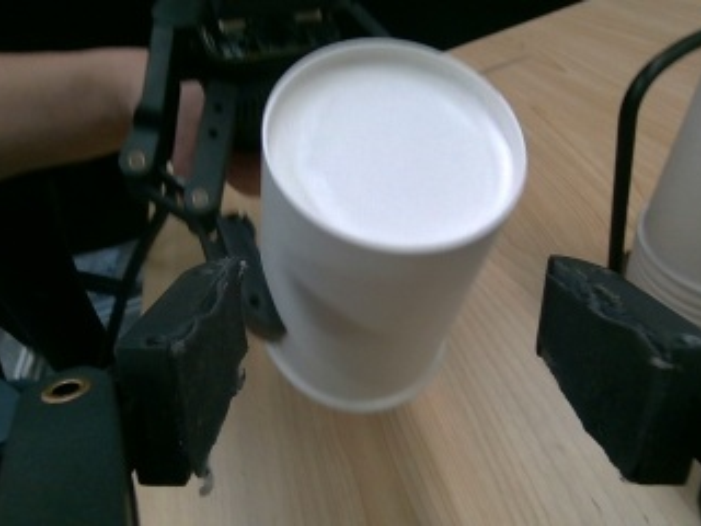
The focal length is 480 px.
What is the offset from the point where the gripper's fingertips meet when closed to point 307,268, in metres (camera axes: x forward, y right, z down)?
(0.003, -0.020, -0.005)

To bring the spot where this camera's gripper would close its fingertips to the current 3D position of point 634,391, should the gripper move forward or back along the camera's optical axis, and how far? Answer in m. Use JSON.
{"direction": "back", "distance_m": 0.043}

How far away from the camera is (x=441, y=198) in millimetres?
109

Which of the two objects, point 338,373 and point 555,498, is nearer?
point 338,373

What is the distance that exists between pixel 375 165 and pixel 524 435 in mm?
163

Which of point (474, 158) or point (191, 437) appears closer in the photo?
point (191, 437)

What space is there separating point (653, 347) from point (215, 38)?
0.157 metres

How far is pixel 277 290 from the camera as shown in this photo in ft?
0.451

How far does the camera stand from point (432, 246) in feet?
0.336

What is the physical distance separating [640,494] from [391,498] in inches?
4.00

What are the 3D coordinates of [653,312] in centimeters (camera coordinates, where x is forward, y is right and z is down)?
(7.4, 4.7, 0.8)

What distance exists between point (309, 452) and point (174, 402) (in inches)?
7.37

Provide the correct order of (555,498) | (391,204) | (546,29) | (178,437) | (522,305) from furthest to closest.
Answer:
(546,29), (522,305), (555,498), (391,204), (178,437)

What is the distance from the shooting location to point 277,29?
164 mm

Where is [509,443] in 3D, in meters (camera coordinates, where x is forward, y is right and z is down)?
(0.215, 0.072, 0.082)

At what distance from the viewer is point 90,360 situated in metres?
0.451

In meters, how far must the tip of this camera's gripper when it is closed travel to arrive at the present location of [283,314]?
0.043

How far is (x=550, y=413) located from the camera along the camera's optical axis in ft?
0.724

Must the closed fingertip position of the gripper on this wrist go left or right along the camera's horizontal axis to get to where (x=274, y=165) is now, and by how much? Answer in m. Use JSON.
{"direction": "left", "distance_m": 0.027}

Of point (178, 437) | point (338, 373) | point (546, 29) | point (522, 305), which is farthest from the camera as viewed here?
point (546, 29)

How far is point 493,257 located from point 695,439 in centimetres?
23.5

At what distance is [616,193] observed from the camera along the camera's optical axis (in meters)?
0.201

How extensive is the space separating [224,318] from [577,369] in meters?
0.062

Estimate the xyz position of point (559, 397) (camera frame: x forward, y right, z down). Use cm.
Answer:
(22.4, 9.9, 6.4)

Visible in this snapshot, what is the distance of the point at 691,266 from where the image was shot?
177 millimetres

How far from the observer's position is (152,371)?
0.212 ft
